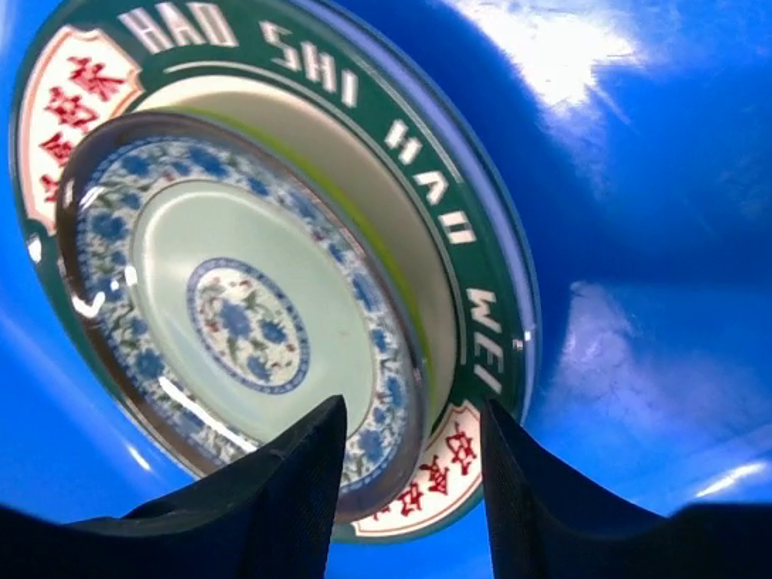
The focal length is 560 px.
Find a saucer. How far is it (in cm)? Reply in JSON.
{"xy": [237, 303], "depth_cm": 18.9}
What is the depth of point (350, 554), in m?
0.287
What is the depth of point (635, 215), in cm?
14.7
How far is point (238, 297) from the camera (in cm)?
18.7
